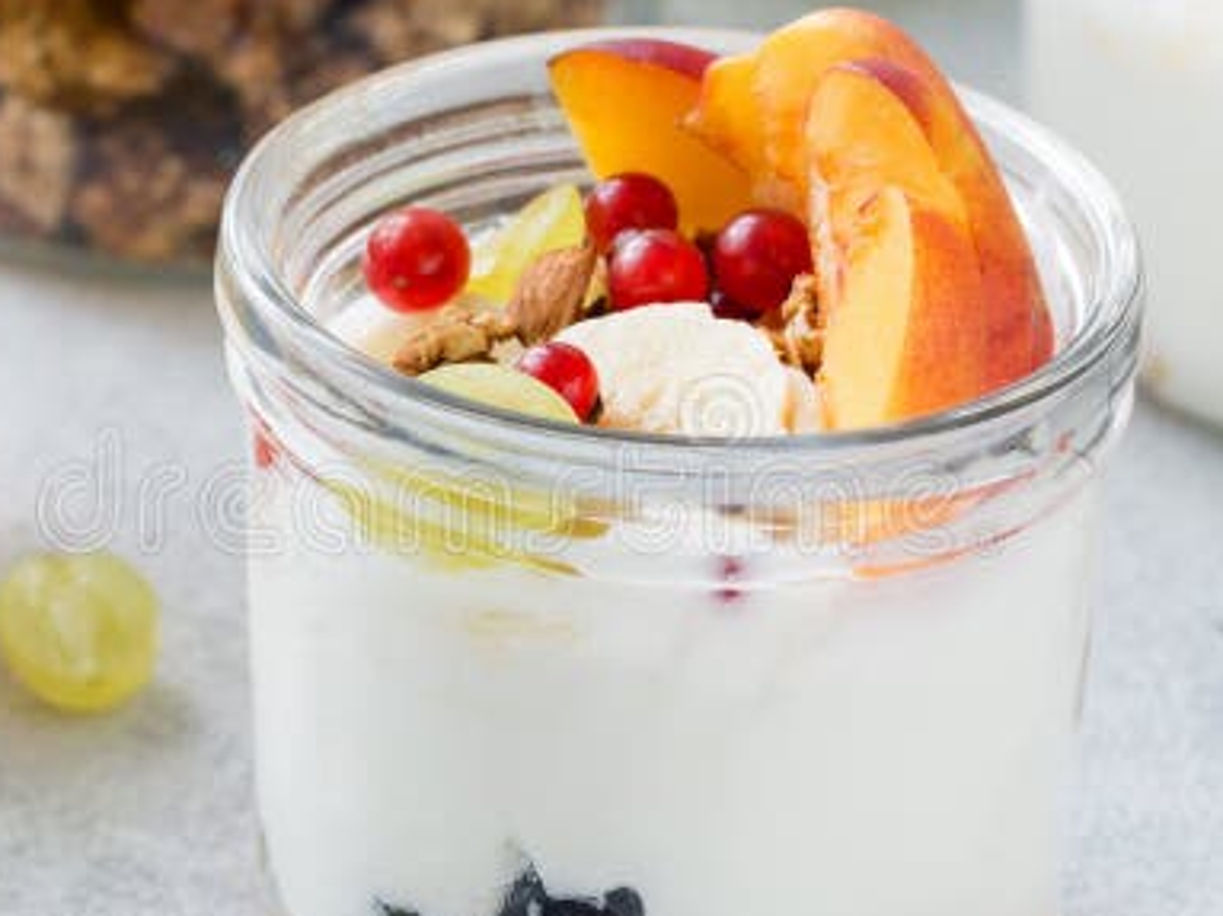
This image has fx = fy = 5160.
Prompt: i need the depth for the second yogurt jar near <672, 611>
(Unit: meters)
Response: Approximately 0.441 meters.

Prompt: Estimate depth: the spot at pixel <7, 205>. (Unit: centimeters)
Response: 62.8 centimeters, roughly.

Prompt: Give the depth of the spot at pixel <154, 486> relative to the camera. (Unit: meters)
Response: It's roughly 0.594 meters from the lens.

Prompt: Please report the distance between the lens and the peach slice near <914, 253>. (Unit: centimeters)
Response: I'd estimate 44.8 centimeters.

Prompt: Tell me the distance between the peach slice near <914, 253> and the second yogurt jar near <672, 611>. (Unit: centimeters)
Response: Estimated: 3.8 centimeters.

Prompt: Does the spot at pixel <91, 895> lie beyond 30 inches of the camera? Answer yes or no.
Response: No.

